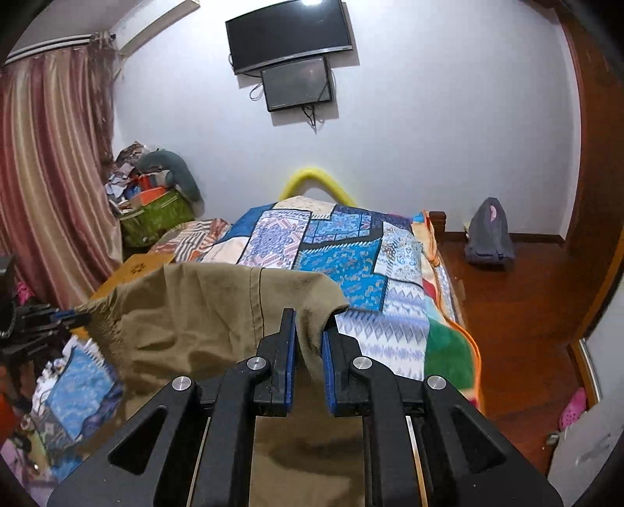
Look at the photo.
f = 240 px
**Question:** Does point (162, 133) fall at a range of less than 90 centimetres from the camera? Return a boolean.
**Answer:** False

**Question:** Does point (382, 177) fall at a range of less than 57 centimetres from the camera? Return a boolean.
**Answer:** False

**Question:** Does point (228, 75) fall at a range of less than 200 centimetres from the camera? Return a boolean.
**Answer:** True

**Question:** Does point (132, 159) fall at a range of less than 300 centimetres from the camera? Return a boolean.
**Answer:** True

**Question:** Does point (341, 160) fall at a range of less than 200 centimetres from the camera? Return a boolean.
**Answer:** True

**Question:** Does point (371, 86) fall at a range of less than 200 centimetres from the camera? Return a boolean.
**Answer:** True

